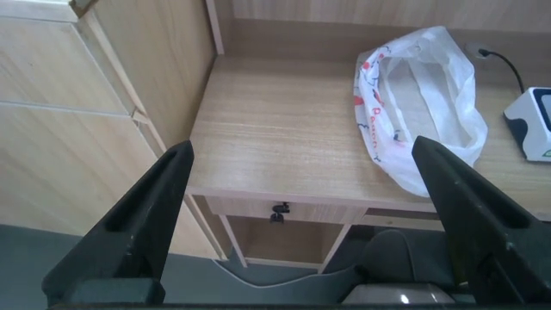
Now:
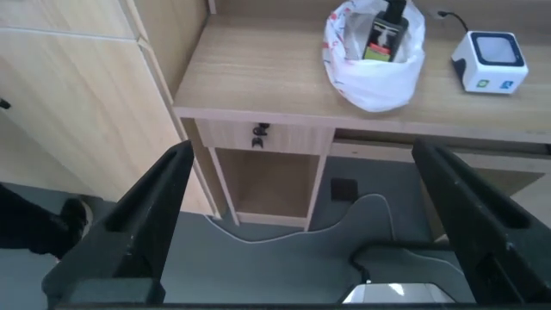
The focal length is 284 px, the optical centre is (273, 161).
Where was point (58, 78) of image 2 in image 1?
[37, 145]
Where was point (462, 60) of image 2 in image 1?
[521, 121]
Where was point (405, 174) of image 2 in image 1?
hidden
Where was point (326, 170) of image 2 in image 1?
hidden
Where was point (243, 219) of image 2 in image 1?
[251, 261]
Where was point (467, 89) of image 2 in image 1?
[528, 157]
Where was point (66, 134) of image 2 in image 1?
[53, 191]
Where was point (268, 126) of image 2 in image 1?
[290, 204]
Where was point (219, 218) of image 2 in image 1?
[225, 259]
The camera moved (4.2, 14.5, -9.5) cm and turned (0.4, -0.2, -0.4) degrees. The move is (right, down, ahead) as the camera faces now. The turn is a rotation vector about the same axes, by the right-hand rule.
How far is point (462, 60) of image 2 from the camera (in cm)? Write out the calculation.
Same point in image 1: (521, 121)
Lens distortion: small
With the camera's turn undone = (521, 121) rotated by (-0.4, 0.2, 0.4) degrees = (523, 125)
Parallax in y = 125 − 60 = 65 px
Pixels from centre = 125 − 161 = -36 px
Depth = (focal length × move down − pixels from centre × move ahead) / parallax = (284 × 14.5 − (-36) × (-9.5)) / 65 = (4118 − 342) / 65 = 3776 / 65 = 58.1 cm
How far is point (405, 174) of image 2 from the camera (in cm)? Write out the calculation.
Same point in image 1: hidden, so can't triangulate
Estimated depth ≈ 129.0 cm
